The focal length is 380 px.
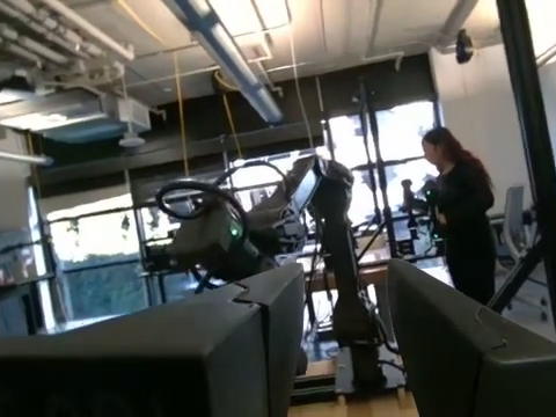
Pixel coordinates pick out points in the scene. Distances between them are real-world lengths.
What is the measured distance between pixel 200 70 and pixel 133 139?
3.868ft

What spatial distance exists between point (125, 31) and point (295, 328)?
3875 millimetres

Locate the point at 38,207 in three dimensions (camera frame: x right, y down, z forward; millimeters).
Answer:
(-2728, -6, 4513)

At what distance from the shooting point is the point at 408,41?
403.7 cm

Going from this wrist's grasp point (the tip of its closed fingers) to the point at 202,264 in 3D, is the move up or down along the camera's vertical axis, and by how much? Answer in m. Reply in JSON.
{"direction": "down", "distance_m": 0.034}

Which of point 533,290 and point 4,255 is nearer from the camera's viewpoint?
point 533,290

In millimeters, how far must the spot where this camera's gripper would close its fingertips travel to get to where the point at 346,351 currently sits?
781

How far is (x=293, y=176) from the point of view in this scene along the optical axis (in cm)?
55.3

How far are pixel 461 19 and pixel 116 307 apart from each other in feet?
15.83

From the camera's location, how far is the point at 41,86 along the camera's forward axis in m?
3.40

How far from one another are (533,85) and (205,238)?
622 millimetres

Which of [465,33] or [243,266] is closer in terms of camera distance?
[243,266]

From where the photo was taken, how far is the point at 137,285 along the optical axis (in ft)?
14.34

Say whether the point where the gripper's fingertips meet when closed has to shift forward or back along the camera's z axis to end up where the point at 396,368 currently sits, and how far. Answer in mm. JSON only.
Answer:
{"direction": "forward", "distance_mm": 577}

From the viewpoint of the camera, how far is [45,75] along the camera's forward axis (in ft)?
11.14

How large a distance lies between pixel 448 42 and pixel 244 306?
4.73m

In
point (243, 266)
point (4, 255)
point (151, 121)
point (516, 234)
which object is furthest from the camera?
point (151, 121)

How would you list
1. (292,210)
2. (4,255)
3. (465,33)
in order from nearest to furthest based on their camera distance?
(292,210), (4,255), (465,33)

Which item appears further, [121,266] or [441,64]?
[121,266]

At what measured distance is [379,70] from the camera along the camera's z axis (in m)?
4.34

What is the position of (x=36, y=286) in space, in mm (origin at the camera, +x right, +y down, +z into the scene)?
(-2321, 756, 3794)

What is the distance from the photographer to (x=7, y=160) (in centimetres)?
428.6

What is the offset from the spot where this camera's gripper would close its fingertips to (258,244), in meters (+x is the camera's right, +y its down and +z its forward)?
(-0.039, 0.019, 0.301)

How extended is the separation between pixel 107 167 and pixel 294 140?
2.25m

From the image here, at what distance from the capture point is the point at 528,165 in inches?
24.79

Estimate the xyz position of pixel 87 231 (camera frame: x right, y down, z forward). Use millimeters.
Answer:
(-2168, 259, 4469)

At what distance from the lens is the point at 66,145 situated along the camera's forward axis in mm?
4674
